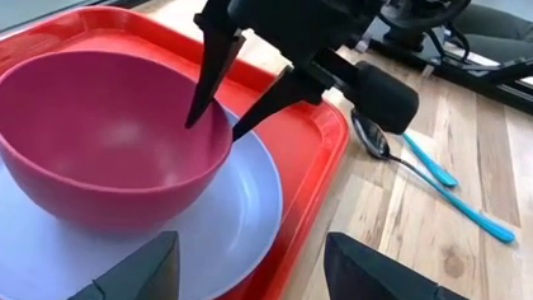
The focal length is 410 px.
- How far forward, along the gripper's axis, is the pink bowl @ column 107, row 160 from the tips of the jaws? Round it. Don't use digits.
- eight inches
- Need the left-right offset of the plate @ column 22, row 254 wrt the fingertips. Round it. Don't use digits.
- six inches left
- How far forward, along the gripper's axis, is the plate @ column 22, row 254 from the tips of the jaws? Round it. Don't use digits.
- five inches
